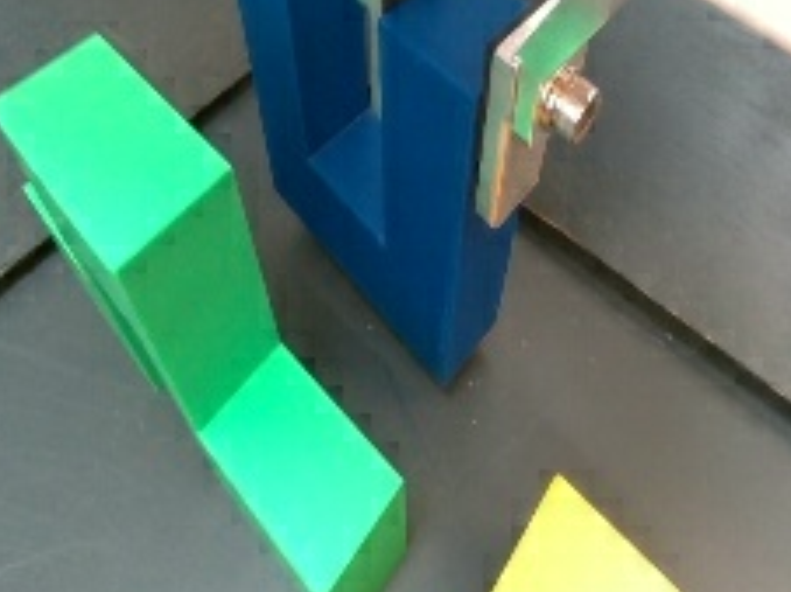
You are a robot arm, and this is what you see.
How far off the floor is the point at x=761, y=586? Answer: 0.0 inches.
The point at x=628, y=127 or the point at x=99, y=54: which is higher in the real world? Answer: The point at x=99, y=54.
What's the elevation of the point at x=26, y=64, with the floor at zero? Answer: 1.7 inches.
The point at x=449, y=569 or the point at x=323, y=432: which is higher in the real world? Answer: The point at x=323, y=432.
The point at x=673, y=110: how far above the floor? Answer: 1.8 inches.
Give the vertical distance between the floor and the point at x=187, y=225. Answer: 3.8 inches.
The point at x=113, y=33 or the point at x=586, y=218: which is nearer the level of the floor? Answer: The point at x=586, y=218.
